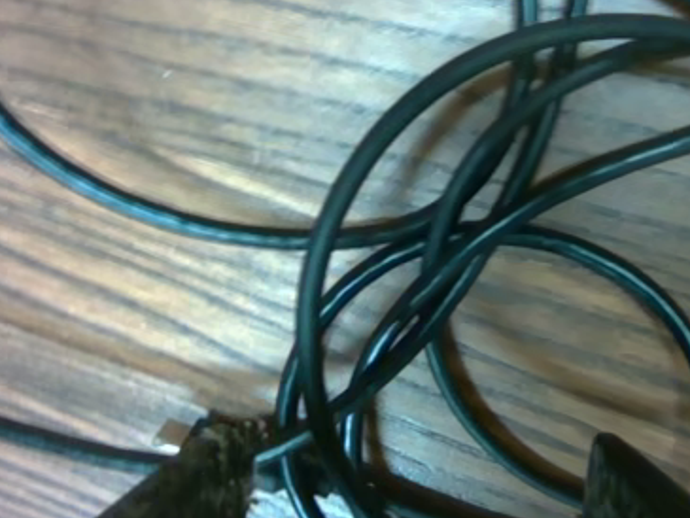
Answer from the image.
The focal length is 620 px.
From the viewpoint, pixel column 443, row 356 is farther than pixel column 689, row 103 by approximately 23 mm.
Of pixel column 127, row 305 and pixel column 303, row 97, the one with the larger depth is pixel column 127, row 305.
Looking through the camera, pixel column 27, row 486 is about 171 mm away.
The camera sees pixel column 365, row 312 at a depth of 138 mm.
